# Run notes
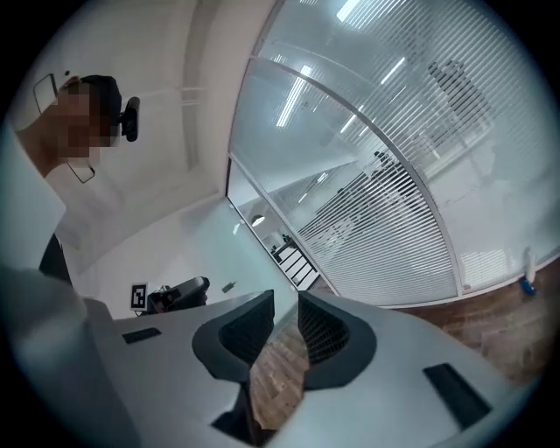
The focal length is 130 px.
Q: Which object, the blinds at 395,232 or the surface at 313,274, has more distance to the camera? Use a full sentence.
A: Between the blinds at 395,232 and the surface at 313,274, the greater distance from the camera belongs to the surface at 313,274.
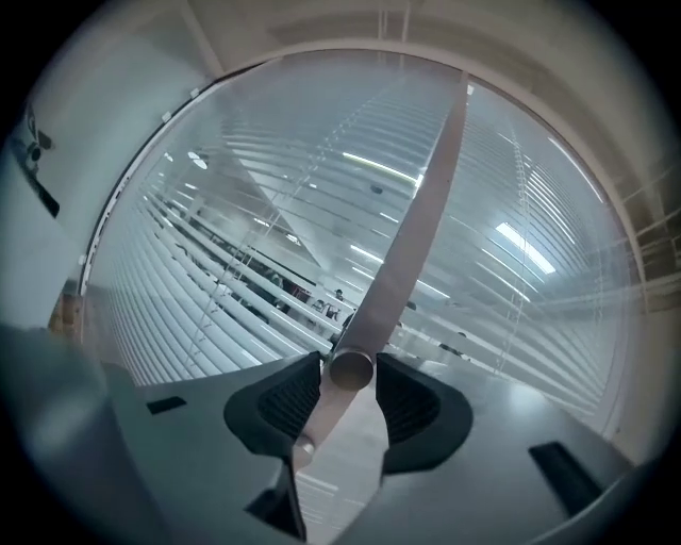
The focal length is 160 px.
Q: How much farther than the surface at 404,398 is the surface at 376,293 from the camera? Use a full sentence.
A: The depth of the surface at 376,293 minus the depth of the surface at 404,398 comes out to 0.06 m.
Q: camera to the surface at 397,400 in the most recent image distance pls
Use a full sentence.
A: Seen from the camera, the surface at 397,400 in the most recent image lies at a depth of 0.07 m.
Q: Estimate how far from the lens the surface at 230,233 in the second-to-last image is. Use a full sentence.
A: In camera coordinates, the surface at 230,233 in the second-to-last image has a depth of 1.92 m.
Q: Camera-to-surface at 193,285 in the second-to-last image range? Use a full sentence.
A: In camera coordinates, the surface at 193,285 in the second-to-last image has a depth of 0.23 m.
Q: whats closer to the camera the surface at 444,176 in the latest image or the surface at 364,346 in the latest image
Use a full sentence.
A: Of the surface at 444,176 in the latest image and the surface at 364,346 in the latest image, nearest the camera position is the surface at 364,346 in the latest image.
